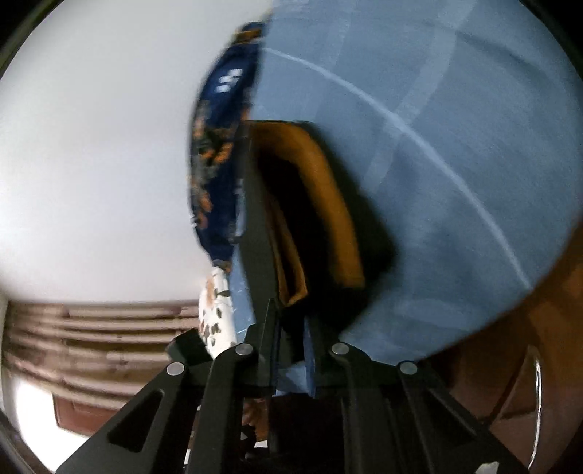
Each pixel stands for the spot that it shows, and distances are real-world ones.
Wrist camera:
The estimated distance from the spot at pixel <391, 328> to the spot at pixel <175, 142> is 30 in.
In this photo, of the spot at pixel <220, 248> and the spot at pixel <175, 142>, the more distant one is the spot at pixel <220, 248>.
By my estimate, the spot at pixel <424, 121> is 3 in from the camera.
Between the spot at pixel <424, 121> and the spot at pixel <234, 226>, the distance is 26 in.
From the lens, the spot at pixel <184, 173> is about 28 in away.
The estimated depth of the spot at pixel <391, 328> from the camera is 5 in.
